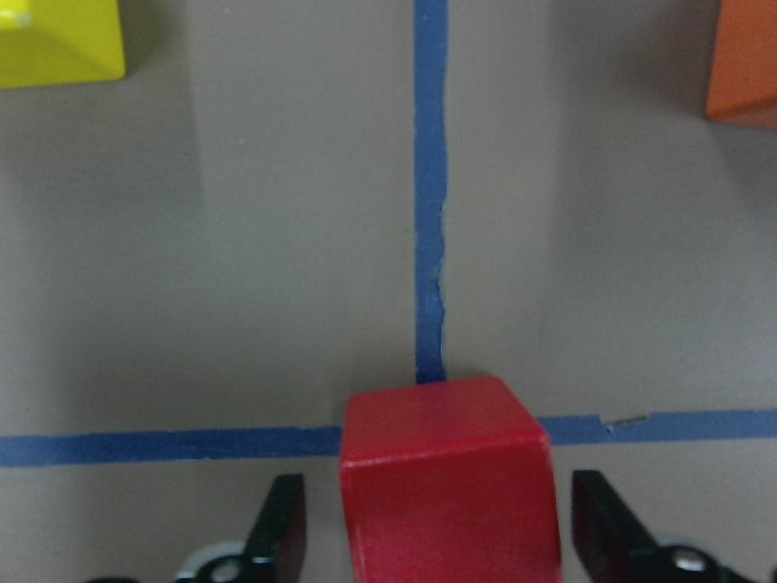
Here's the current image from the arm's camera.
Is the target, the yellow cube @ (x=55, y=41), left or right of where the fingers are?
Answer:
Left
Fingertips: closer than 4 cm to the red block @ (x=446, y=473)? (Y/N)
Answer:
Y
